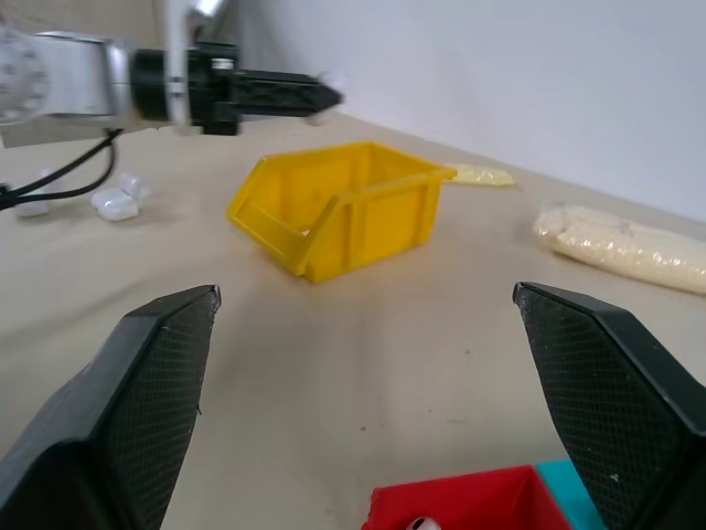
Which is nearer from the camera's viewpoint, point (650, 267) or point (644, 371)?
point (644, 371)

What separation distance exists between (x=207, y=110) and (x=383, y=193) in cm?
13.9

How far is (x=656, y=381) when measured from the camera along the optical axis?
6.0cm

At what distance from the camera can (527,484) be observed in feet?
0.556

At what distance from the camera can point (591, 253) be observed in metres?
0.413

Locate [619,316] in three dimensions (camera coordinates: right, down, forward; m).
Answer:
(0.046, 0.009, 0.073)

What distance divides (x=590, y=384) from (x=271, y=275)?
0.352 m

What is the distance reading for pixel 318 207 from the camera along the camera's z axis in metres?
0.440

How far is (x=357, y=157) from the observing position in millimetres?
447

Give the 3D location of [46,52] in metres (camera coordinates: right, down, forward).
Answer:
(-0.170, -0.120, 0.244)

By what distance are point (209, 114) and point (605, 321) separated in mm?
275

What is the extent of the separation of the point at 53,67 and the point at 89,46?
0.024m

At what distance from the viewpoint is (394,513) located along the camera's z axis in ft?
0.534

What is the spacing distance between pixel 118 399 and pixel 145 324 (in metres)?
0.017

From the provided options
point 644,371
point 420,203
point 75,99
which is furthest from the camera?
point 420,203

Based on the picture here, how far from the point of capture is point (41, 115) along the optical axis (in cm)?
25.3

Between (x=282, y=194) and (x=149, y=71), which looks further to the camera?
(x=282, y=194)

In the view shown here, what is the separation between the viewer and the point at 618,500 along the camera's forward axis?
2.60 inches

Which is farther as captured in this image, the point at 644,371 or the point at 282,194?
the point at 282,194

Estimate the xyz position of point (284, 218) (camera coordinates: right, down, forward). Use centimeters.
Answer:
(-6.0, -4.4, 41.2)

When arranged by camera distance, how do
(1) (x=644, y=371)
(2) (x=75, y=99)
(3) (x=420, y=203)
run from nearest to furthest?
(1) (x=644, y=371) → (2) (x=75, y=99) → (3) (x=420, y=203)

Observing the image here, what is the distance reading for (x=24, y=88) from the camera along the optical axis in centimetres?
24.1

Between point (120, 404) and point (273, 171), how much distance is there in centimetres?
34.3
